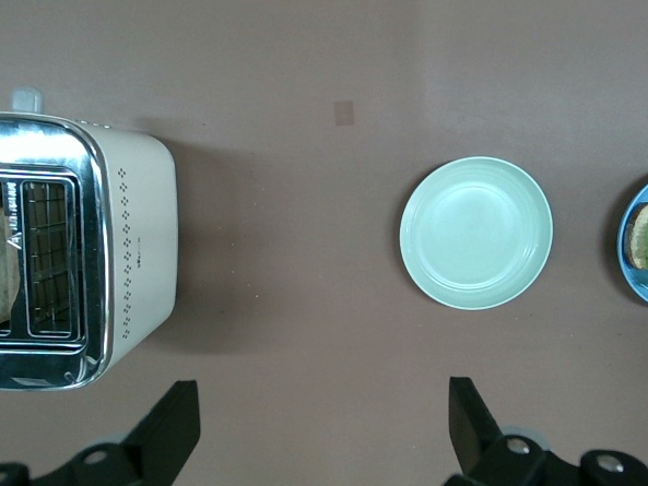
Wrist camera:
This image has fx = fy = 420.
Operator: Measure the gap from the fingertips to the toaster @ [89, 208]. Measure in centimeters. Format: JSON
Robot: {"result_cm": 30.5}
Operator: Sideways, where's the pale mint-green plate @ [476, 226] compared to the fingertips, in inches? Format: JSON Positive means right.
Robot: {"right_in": 6.8}
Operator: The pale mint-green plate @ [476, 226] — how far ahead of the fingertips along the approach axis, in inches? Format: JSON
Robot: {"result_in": 15.6}
